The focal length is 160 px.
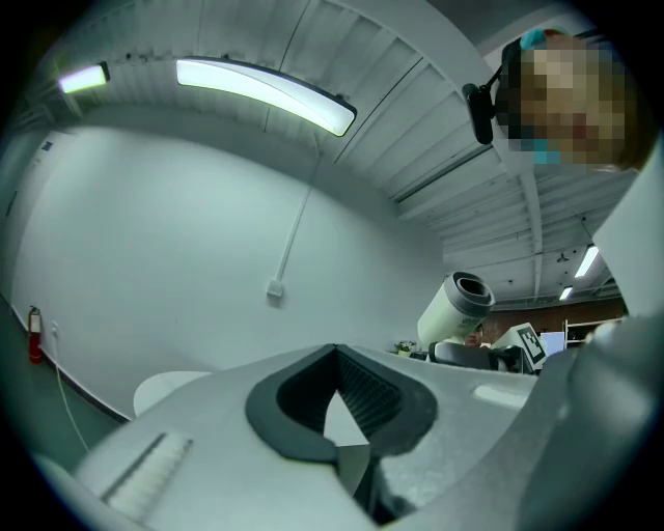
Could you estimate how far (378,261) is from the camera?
1050 mm

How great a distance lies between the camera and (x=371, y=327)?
37.28 inches

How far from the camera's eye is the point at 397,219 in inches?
48.86

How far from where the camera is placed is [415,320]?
1.139m

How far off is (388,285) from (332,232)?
53.8cm

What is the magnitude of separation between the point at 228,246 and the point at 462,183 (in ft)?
5.914

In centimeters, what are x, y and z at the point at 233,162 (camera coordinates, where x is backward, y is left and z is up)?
(-70.4, 56.1, 58.2)

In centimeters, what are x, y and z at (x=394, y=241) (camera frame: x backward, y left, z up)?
(-116.8, -48.0, 18.7)

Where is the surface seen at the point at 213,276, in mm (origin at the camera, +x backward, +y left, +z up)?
(-614, 549, -52)

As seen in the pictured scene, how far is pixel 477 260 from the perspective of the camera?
5.249 feet

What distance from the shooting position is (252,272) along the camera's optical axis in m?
0.697

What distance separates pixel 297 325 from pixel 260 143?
111.0cm

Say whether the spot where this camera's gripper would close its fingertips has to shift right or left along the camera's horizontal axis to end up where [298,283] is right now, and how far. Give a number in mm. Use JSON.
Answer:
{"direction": "left", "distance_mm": 188}

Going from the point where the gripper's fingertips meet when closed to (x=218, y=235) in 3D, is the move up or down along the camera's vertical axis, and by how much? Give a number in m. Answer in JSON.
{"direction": "up", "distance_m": 0.193}

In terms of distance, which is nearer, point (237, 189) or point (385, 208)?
point (237, 189)

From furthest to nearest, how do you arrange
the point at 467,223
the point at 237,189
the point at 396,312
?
the point at 467,223 > the point at 396,312 > the point at 237,189

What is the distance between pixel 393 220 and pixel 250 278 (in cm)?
111.7

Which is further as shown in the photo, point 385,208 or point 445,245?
point 445,245

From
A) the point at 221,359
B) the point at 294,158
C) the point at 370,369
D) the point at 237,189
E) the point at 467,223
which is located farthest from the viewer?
the point at 467,223

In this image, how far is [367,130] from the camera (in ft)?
2.966

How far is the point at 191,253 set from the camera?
578mm

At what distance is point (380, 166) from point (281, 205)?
0.896 m

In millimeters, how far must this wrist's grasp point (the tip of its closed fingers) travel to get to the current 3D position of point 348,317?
817

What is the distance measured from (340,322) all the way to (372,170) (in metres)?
1.197

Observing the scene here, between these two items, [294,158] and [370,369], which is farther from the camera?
[294,158]

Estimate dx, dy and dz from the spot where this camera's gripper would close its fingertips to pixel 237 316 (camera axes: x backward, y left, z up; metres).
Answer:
(-0.527, 0.451, -0.186)

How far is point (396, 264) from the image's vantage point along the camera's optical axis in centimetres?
113.2
